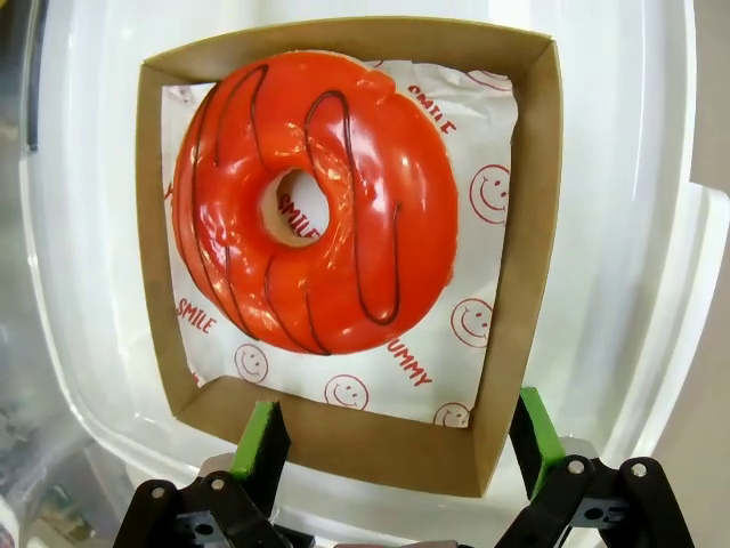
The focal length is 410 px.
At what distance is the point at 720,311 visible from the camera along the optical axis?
0.375ft

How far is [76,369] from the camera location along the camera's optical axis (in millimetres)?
212

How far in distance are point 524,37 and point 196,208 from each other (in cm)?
10.1

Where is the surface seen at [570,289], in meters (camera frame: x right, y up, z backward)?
(0.068, -0.003, -0.125)

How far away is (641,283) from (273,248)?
0.379ft

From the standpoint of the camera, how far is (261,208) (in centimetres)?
12.1

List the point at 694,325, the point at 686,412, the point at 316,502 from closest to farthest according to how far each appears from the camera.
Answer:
the point at 694,325 → the point at 686,412 → the point at 316,502

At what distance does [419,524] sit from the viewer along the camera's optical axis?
167 millimetres

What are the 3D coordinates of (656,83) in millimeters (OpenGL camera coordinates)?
(89, 60, -93)

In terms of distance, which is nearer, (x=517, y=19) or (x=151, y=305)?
(x=517, y=19)

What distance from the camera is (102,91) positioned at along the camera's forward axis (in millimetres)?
161

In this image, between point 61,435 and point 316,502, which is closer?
point 316,502

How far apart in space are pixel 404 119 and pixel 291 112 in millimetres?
29

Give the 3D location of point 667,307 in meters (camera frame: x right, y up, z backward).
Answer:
(0.090, -0.008, -0.099)

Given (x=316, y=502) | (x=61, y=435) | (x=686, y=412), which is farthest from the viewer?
(x=61, y=435)

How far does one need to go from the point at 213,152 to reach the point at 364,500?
161mm

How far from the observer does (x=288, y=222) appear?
5.67 inches

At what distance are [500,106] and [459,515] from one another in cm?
16.9

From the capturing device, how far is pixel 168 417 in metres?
0.21

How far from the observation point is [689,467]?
134mm

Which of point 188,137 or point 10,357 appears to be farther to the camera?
point 10,357

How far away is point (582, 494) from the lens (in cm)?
7.8

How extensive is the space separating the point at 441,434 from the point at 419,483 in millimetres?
23
